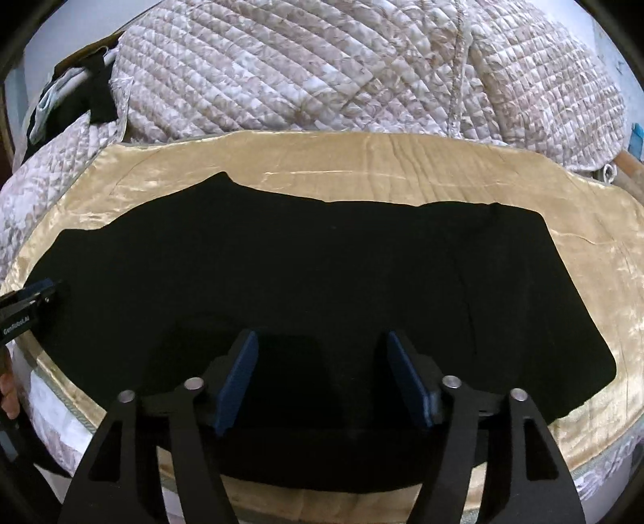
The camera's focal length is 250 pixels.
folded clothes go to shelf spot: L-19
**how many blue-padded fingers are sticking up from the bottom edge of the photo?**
two

**How far is the gold cloth at (362, 161) away from point (473, 227), in m? A rough figure will do.**
0.17m

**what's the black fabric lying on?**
a shiny gold cloth

**The gold cloth at (362, 161) — depth, in m? A rough figure will do.**
0.28m

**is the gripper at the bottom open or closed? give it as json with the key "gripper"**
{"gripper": "open"}

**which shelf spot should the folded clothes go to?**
the folded clothes should go to shelf spot L-19.

**How far does the camera sit from point (383, 86), in m? A rough figure will do.**
0.35m

